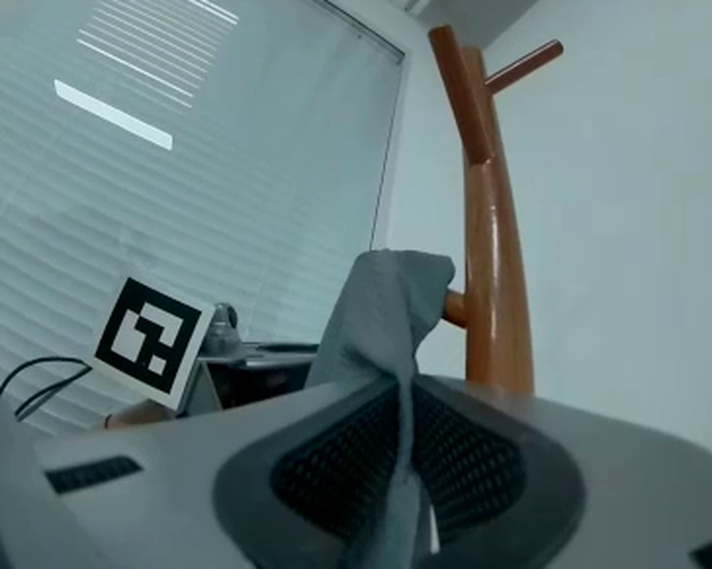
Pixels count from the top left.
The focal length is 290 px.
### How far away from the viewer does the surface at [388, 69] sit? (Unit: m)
The depth is 0.700 m.

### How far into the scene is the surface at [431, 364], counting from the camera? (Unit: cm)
Approximately 52.3 cm.

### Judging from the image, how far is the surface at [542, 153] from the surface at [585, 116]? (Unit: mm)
Roughly 133 mm.

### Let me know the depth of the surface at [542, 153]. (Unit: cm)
Around 55.7 cm.

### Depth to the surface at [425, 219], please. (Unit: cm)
The camera is 59.9 cm from the surface at [425, 219].

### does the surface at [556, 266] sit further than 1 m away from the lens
Nope.

